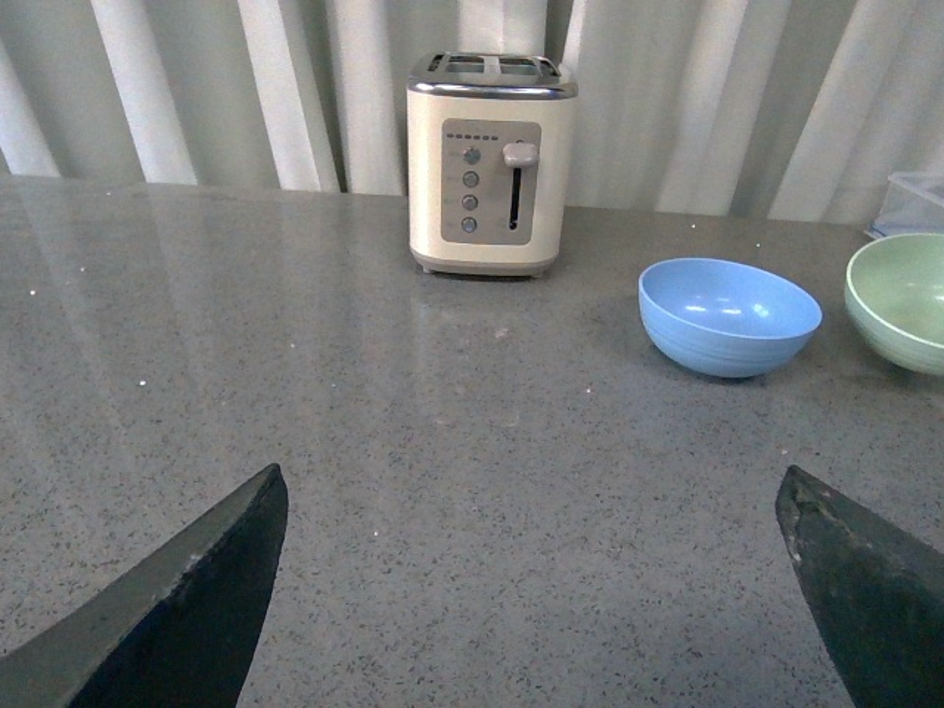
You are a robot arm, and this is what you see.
The straight-line distance between the gripper tips and the toaster is 44.7cm.
